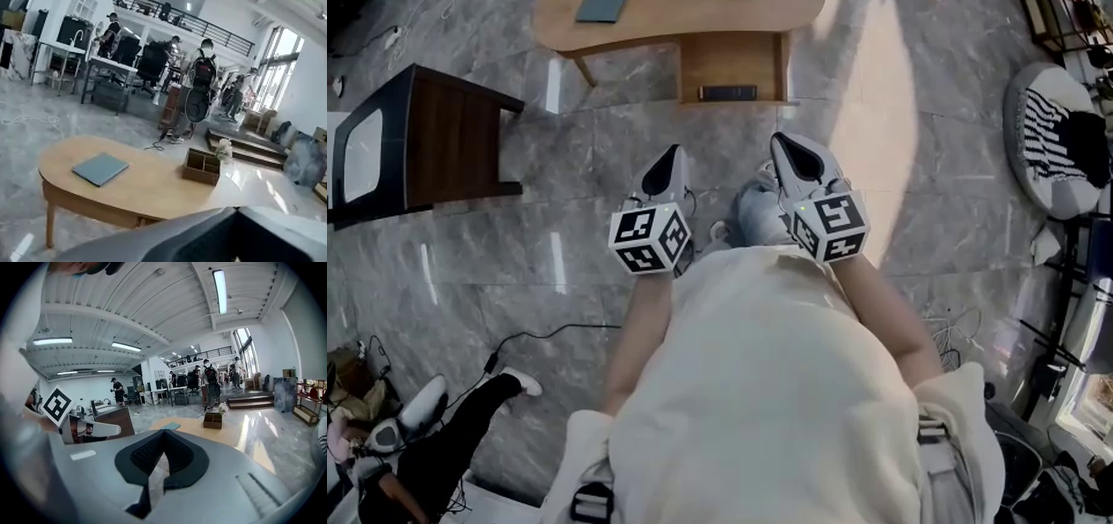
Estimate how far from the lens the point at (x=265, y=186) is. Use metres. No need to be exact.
1.8 m
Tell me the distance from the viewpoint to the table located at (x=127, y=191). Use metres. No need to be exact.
0.7 m
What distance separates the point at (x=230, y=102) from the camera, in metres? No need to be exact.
4.1 m
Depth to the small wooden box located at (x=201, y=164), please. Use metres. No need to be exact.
0.9 m
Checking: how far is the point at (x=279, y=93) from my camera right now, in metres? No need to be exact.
3.6 m
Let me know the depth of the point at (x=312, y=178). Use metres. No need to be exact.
1.9 m
